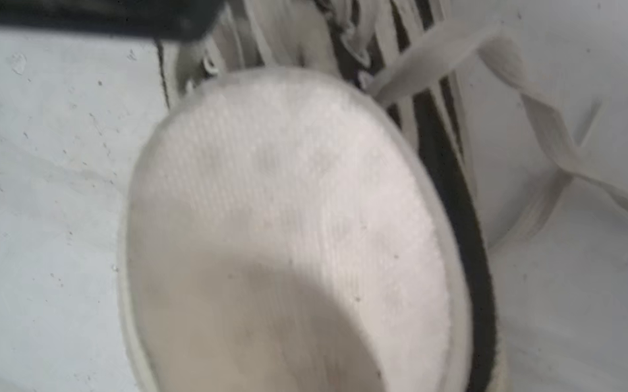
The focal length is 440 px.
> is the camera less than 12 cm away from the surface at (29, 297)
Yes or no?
No.
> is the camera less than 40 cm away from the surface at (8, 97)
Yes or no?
Yes.
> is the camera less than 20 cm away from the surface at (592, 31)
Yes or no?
Yes.
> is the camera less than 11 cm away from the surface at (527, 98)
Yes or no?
No.
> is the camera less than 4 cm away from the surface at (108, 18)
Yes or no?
No.
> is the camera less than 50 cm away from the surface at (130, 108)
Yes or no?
Yes.
